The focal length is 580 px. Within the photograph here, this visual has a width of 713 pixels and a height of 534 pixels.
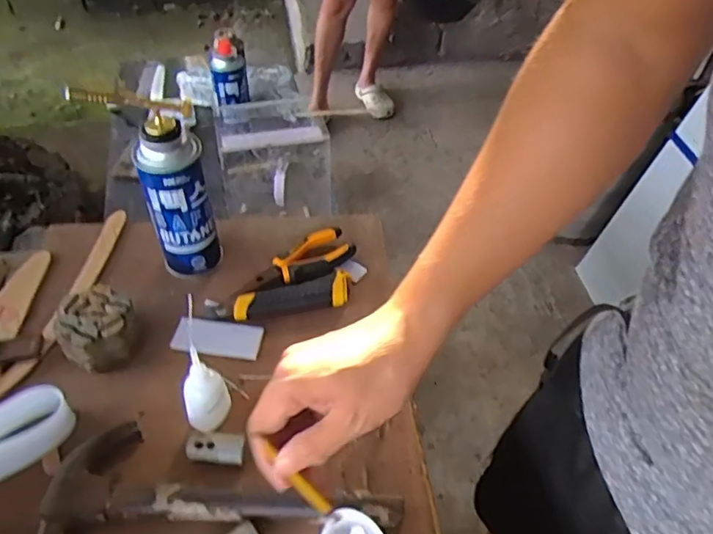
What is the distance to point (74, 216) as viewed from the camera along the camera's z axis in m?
1.648

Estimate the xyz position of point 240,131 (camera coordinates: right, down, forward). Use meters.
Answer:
(-0.163, -0.191, 0.817)

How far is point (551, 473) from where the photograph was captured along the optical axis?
1.614 ft

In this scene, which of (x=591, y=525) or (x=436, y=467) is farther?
(x=436, y=467)

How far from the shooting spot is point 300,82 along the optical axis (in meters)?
2.315

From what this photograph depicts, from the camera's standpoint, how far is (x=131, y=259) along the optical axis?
27.13 inches

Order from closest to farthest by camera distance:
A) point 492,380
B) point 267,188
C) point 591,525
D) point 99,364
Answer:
point 591,525 → point 99,364 → point 267,188 → point 492,380

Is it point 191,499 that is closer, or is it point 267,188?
point 191,499

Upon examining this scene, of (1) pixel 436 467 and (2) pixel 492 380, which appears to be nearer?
(1) pixel 436 467

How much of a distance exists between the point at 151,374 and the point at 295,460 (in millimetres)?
276

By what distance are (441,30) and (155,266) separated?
2.047m

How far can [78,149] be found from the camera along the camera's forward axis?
188.3cm

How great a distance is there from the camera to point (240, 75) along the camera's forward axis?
3.577 ft

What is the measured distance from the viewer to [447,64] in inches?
100.39

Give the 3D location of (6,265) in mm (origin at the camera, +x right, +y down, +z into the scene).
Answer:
(-424, -2, 700)

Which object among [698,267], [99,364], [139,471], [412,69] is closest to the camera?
[698,267]

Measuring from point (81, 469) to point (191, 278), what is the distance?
0.239m

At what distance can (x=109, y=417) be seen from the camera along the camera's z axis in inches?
22.04

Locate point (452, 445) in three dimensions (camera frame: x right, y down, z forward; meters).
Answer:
(0.237, 0.439, 1.421)

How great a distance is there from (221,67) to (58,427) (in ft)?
2.435

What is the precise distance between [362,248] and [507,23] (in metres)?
2.151

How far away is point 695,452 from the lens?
30.6 cm

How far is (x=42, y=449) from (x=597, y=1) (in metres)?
0.557
